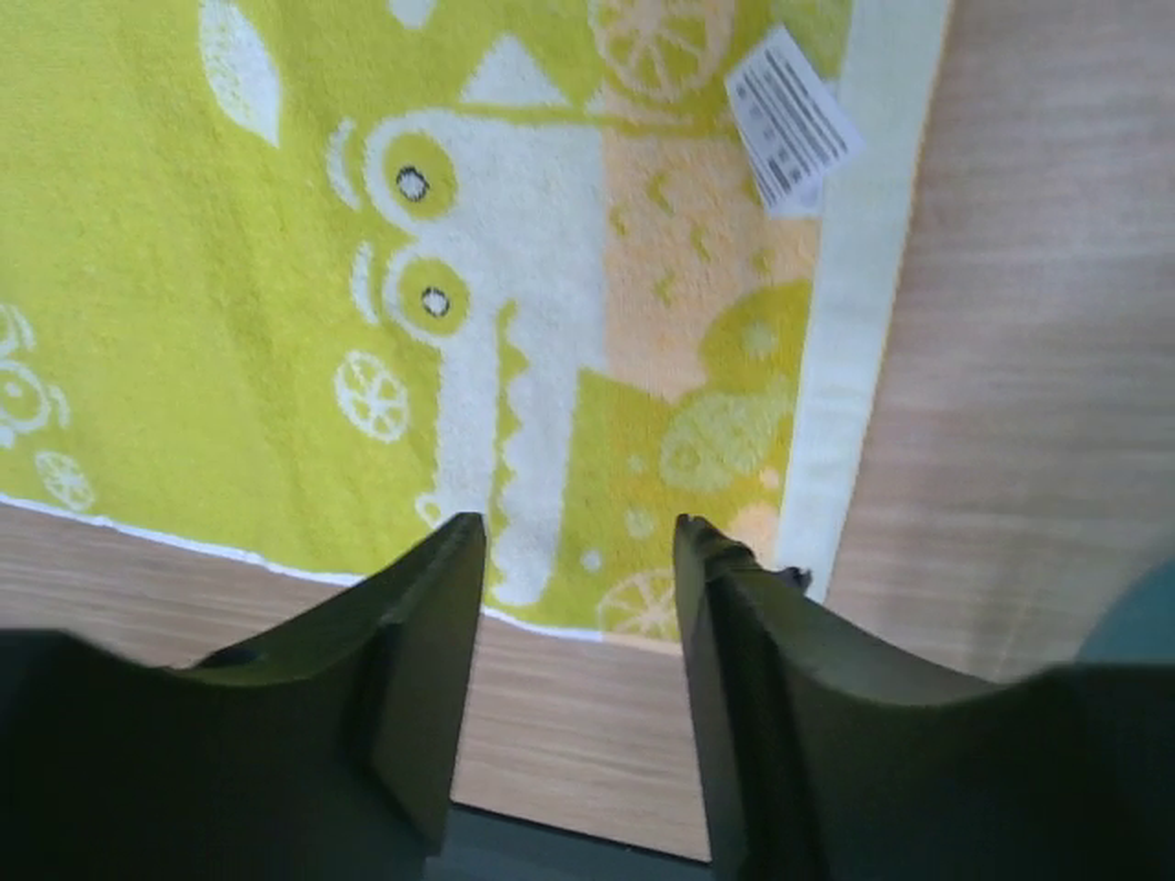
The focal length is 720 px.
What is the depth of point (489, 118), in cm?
18.7
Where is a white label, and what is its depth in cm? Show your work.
Pixel: (790, 114)
Edge pixels: (742, 61), (821, 185)
Size in the image = sqrt((821 - 742)^2 + (185 - 61)^2) = 147 px
Real size ≈ 3.4 cm
Depth = focal length * real size / size in the image = 720 * 3.4 / 147 = 16.7 cm
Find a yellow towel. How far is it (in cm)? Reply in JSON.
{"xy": [553, 278], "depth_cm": 20.7}
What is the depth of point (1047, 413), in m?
0.184
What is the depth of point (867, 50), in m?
0.155
